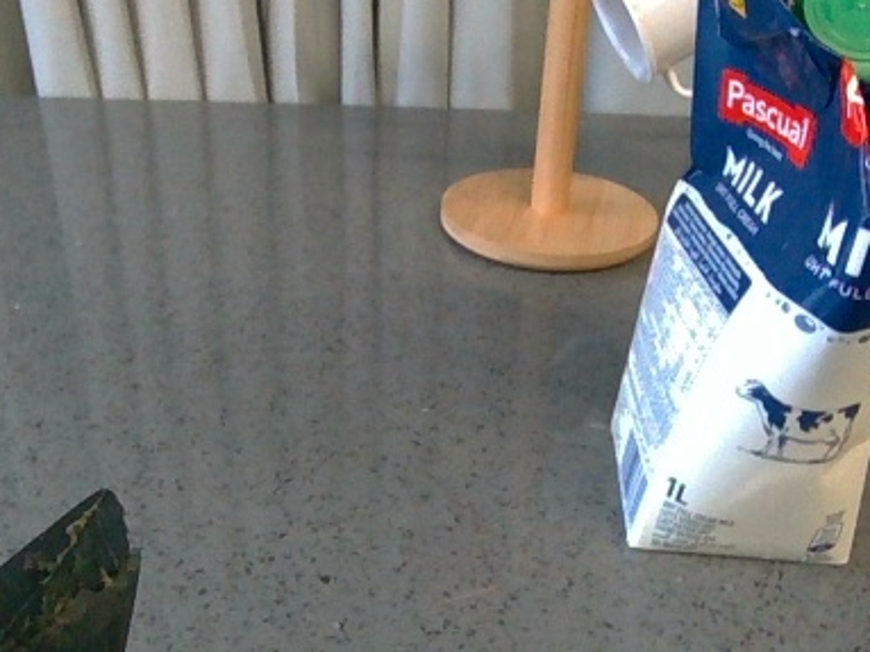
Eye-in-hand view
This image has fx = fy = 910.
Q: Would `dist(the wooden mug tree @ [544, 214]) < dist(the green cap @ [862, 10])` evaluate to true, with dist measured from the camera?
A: no
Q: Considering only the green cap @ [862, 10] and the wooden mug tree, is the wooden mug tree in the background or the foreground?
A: the background
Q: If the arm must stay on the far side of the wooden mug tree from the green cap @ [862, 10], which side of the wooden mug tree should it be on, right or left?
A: left
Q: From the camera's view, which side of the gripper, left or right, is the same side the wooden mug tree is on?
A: right
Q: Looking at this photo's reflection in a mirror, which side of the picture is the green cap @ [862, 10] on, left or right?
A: left
